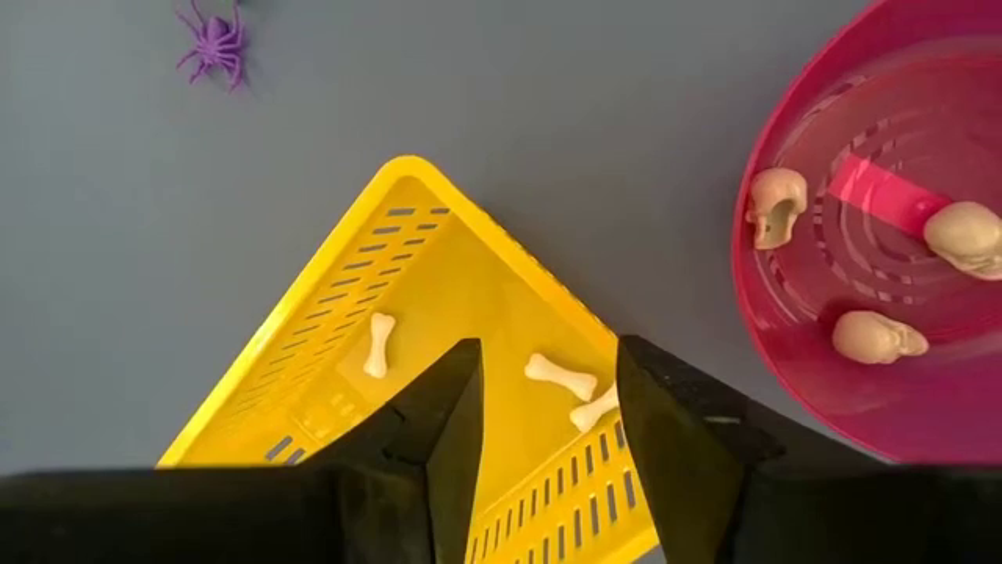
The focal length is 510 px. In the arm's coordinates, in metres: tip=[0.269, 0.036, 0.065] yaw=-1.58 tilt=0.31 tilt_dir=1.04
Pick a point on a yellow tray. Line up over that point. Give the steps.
Yellow tray: at (415, 260)
Going straight down, the gripper lands at: (589, 295)
Offset right in the picture ~ -0.060 m
Offset up in the picture ~ 0.010 m
Picture right, in the arm's axes = (cos(yaw), sin(yaw)) = (cos(-1.58), sin(-1.58)) = (-0.009, -1.000)
Picture up, in the arm's axes = (-sin(yaw), cos(yaw)) = (1.000, -0.009)
Move = offset right * picture right + offset up * picture up = -0.060 * (-0.009, -1.000) + 0.010 * (1.000, -0.009) = (0.011, 0.060) m
Target = tip + move = (0.269, 0.036) + (0.011, 0.060) = (0.280, 0.096) m
Distance to move = sqrt(0.011**2 + 0.060**2) = 0.061 m
Lined up to begin with (within 0.02 m)? 0.061 >= 0.02, so no
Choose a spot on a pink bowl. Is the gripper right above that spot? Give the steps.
Pink bowl: at (885, 122)
Going straight down, the gripper lands at: (589, 295)
Offset right in the picture ~ 0.080 m
Offset up in the picture ~ 0.055 m
Picture right, in the arm's axes = (cos(yaw), sin(yaw)) = (cos(-1.58), sin(-1.58)) = (-0.009, -1.000)
Picture up, in the arm's axes = (-sin(yaw), cos(yaw)) = (1.000, -0.009)
Move = offset right * picture right + offset up * picture up = 0.080 * (-0.009, -1.000) + 0.055 * (1.000, -0.009) = (0.054, -0.080) m
Target = tip + move = (0.269, 0.036) + (0.054, -0.080) = (0.323, -0.044) m
Distance to move = sqrt(0.054**2 + (-0.080)**2) = 0.097 m
Lined up (within 0.02 m)? 0.097 >= 0.02, so no
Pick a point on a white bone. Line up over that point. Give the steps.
White bone: at (381, 321)
Going straight down, the gripper lands at: (589, 295)
Offset right in the picture ~ -0.073 m
Offset up in the picture ~ -0.013 m
Picture right, in the arm's axes = (cos(yaw), sin(yaw)) = (cos(-1.58), sin(-1.58)) = (-0.009, -1.000)
Picture up, in the arm's axes = (-sin(yaw), cos(yaw)) = (1.000, -0.009)
Move = offset right * picture right + offset up * picture up = -0.073 * (-0.009, -1.000) + (-0.013) * (1.000, -0.009) = (-0.012, 0.073) m
Target = tip + move = (0.269, 0.036) + (-0.012, 0.073) = (0.257, 0.109) m
Distance to move = sqrt((-0.012)**2 + 0.073**2) = 0.074 m
Lined up to begin with (within 0.02 m)? 0.074 >= 0.02, so no
